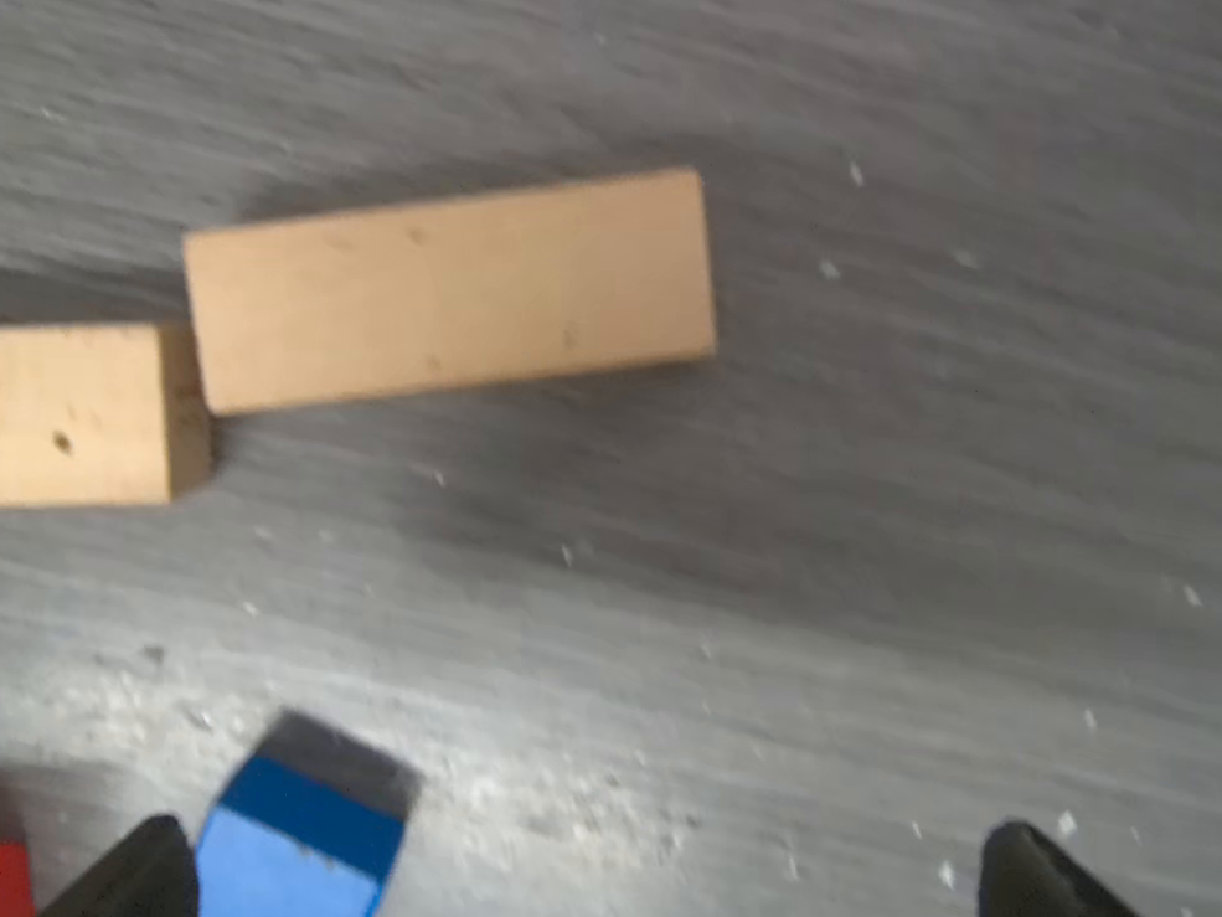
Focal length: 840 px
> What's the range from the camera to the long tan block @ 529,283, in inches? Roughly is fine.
5 inches.
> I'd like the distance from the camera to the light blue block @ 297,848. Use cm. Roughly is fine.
13 centimeters.
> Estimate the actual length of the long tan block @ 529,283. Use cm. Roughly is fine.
7 centimeters.
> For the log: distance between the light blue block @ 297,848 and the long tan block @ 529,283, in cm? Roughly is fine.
9 centimeters.
